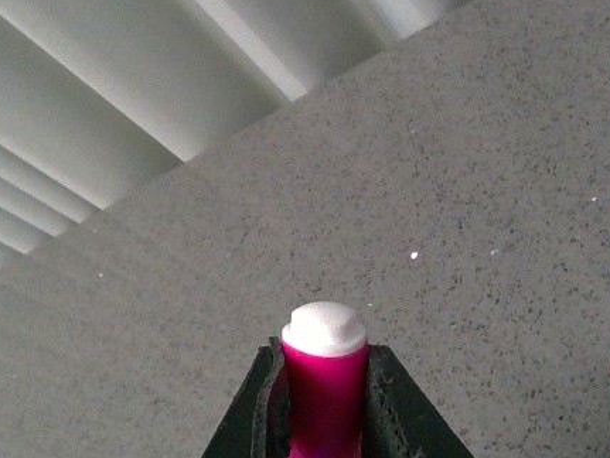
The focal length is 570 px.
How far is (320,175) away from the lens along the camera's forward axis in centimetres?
41.1

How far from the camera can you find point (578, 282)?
0.830 feet

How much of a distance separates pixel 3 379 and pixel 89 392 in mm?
170

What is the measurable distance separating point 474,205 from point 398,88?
0.441 ft

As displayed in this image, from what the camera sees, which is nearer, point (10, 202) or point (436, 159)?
point (436, 159)

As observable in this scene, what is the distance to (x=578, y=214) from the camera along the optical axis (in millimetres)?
271

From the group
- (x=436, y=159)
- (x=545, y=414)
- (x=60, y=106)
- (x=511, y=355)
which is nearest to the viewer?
(x=545, y=414)

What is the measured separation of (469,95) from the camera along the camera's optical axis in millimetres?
360

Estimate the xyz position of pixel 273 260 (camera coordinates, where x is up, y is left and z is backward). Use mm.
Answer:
(-22, 22, -392)

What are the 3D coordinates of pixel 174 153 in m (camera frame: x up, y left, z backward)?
(0.073, 0.125, -0.540)

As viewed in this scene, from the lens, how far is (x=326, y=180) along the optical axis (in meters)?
0.403

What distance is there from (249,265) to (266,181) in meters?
0.077

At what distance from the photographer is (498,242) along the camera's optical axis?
289mm

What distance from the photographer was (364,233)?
351 millimetres

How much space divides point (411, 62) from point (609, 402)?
10.85 inches

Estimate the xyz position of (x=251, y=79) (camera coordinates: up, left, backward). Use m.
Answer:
(0.136, 0.049, -0.517)

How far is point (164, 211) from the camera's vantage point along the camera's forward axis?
52.7 cm

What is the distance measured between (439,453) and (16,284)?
0.691m

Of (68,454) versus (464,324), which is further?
(68,454)

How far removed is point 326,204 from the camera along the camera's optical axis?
389mm

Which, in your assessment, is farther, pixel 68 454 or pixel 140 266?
pixel 140 266

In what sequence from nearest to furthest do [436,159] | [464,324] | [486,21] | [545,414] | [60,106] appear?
[545,414] → [464,324] → [436,159] → [486,21] → [60,106]

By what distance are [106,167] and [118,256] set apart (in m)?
0.112
